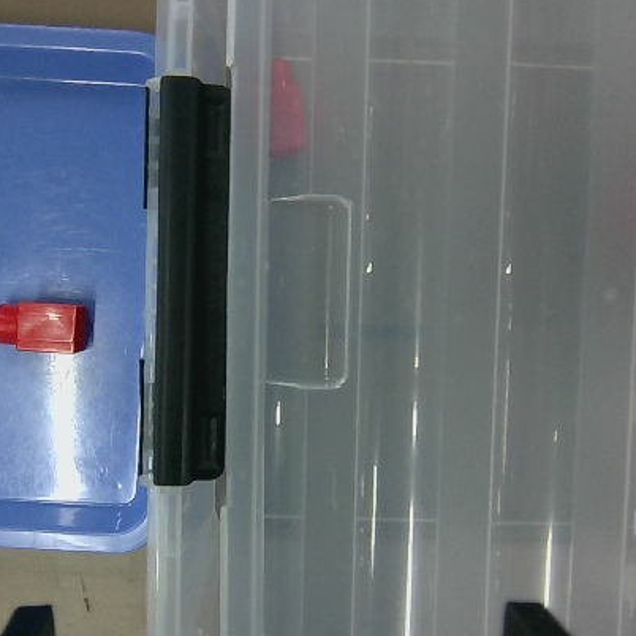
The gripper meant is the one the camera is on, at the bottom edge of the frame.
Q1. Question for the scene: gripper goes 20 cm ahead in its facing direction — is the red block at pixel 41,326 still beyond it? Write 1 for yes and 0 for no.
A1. 1

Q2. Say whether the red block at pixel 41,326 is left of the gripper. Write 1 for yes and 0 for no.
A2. 1

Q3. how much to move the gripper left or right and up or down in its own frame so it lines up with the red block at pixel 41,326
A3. 13.1 cm left; 3.8 cm up

